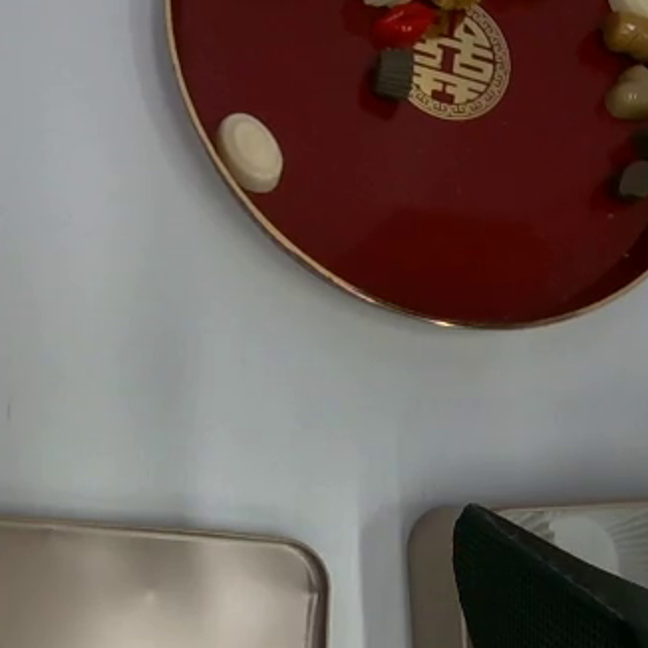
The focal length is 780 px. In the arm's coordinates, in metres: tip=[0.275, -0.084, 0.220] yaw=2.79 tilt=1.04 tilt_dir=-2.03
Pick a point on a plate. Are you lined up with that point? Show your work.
Plate: pixel (454, 205)
Going straight down, the gripper lands at: (132, 542)
Gap right in the picture ≈ 0.158 m
Gap up in the picture ≈ 0.168 m
Picture right, in the arm's axes = (cos(yaw), sin(yaw)) = (cos(2.79), sin(2.79)) = (-0.939, 0.344)
Picture up, in the arm's axes = (-sin(yaw), cos(yaw)) = (-0.344, -0.939)
Move = gap right × picture right + gap up × picture up = 0.158 × (-0.939, 0.344) + 0.168 × (-0.344, -0.939) = (-0.206, -0.103) m
Target = tip + move = (0.275, -0.084) + (-0.206, -0.103) = (0.069, -0.187) m
Length of the move = √((-0.206)² + (-0.103)²) = 0.230 m
Lined up (within 0.02 m)? 0.230 ≥ 0.02, so no
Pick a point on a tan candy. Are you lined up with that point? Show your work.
Tan candy: pixel (639, 36)
Going straight down, the gripper lands at: (132, 542)
Gap right in the picture ≈ 0.257 m
Gap up in the picture ≈ 0.263 m
Picture right, in the arm's axes = (cos(yaw), sin(yaw)) = (cos(2.79), sin(2.79)) = (-0.939, 0.344)
Picture up, in the arm's axes = (-sin(yaw), cos(yaw)) = (-0.344, -0.939)
Move = gap right × picture right + gap up × picture up = 0.257 × (-0.939, 0.344) + 0.263 × (-0.344, -0.939) = (-0.332, -0.159) m
Target = tip + move = (0.275, -0.084) + (-0.332, -0.159) = (-0.057, -0.243) m
Length of the move = √((-0.332)² + (-0.159)²) = 0.368 m
Lined up (within 0.02 m)? 0.368 ≥ 0.02, so no
